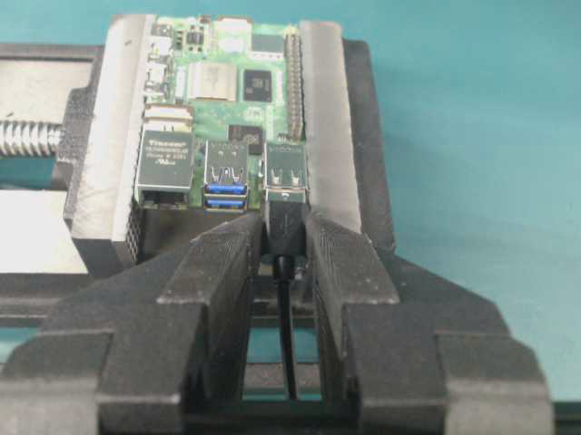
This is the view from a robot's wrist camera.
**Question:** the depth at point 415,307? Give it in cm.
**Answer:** 8.8cm

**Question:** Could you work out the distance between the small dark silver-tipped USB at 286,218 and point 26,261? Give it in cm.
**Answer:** 8.6cm

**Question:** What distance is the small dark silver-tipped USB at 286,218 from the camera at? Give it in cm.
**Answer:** 17.1cm

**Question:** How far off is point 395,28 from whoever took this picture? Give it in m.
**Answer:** 0.309m

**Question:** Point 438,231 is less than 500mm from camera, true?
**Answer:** Yes

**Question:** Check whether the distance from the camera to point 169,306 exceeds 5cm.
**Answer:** Yes

